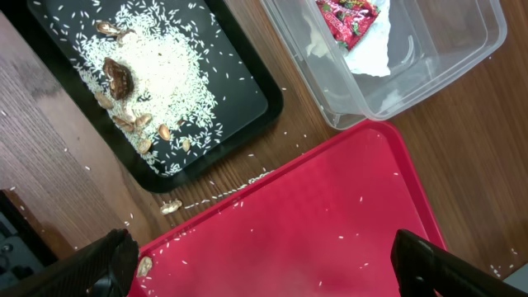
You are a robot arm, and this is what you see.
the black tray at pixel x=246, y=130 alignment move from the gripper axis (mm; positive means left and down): 23, 56
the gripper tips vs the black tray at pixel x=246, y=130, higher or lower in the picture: lower
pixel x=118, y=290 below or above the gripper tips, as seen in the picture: below
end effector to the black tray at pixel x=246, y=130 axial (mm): 245
